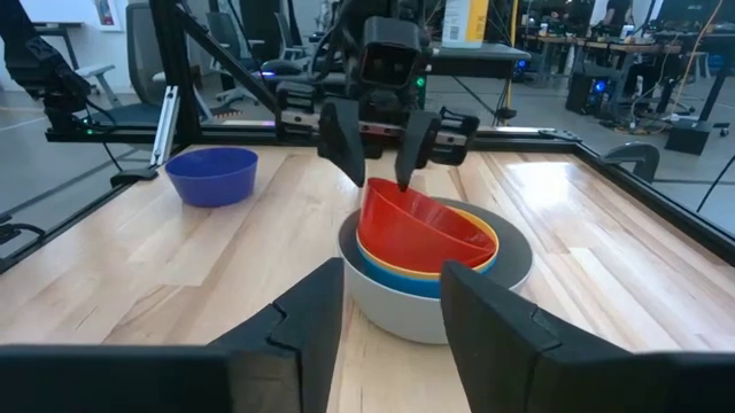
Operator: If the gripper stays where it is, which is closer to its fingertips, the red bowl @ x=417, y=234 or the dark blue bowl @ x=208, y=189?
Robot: The red bowl
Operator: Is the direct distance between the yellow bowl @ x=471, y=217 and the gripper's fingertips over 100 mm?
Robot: Yes
